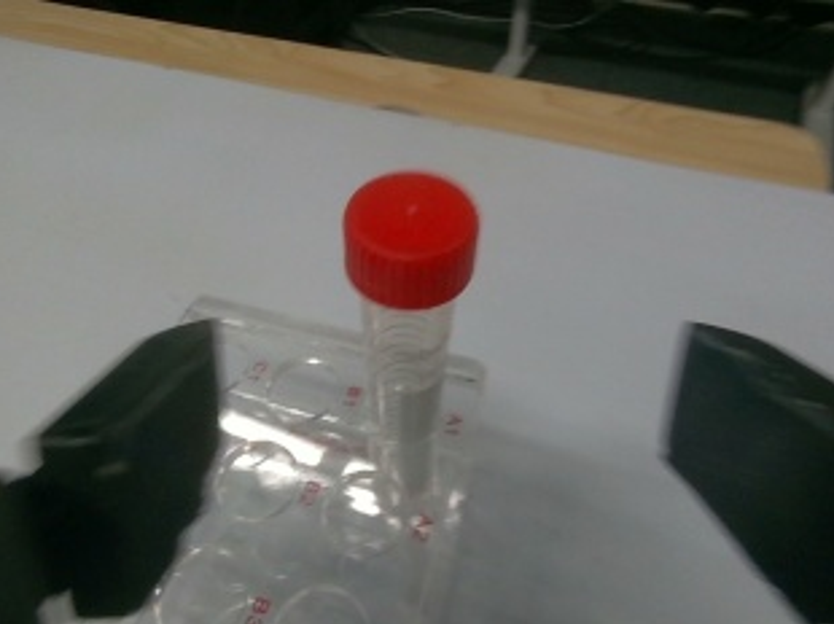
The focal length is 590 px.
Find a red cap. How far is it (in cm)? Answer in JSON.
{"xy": [410, 216], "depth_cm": 8.6}
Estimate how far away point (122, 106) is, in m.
0.355
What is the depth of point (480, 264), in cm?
25.8
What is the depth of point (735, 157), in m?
0.331
